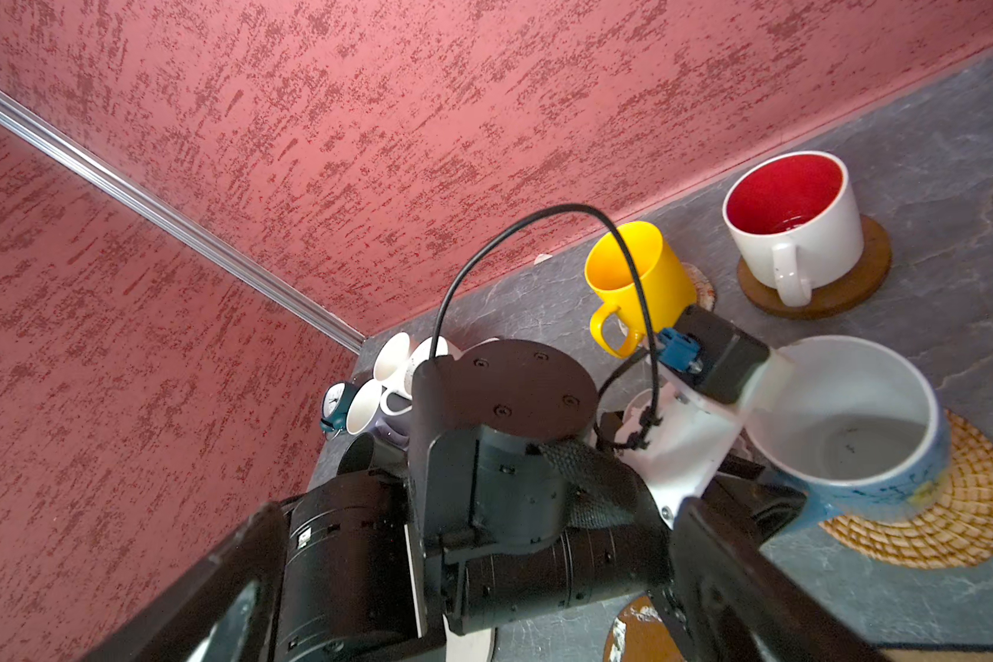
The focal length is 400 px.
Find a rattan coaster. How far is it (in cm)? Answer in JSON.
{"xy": [942, 535], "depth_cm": 23.4}
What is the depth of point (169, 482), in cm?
69.4
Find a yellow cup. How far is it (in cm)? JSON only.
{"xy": [671, 292], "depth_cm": 38.2}
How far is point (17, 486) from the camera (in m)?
0.570
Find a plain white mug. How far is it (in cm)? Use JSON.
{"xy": [788, 182], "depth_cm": 35.0}
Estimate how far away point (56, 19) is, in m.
0.532
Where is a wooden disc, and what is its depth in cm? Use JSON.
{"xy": [836, 297], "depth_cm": 33.1}
